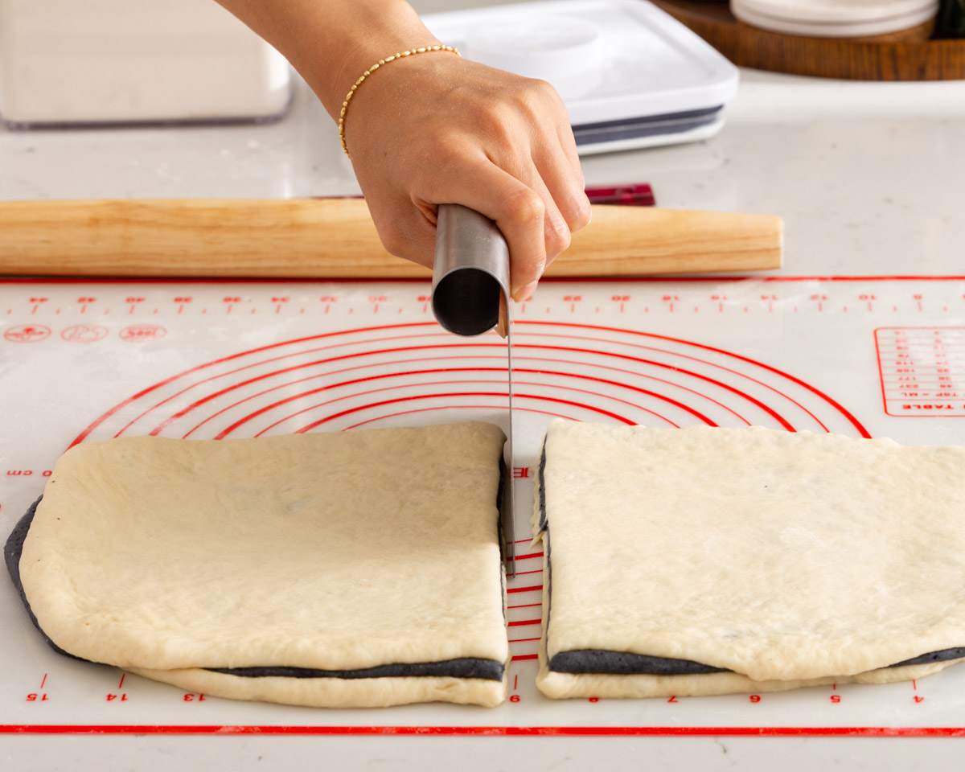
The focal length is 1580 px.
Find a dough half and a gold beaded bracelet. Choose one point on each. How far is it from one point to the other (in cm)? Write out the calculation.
Dough half: at (281, 561), depth ≈ 55.1 cm
Gold beaded bracelet: at (372, 71), depth ≈ 58.2 cm
Gap in the image plane ≈ 18.0 cm
Depth gap = 58.2 - 55.1 = 3.1 cm
Distance = sqrt(gap in the image plane^2 + depth gap^2) = sqrt(18.0^2 + 3.1^2) = 18.3 cm
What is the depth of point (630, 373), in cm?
66.8
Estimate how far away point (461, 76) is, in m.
0.573
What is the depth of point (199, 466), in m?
0.599
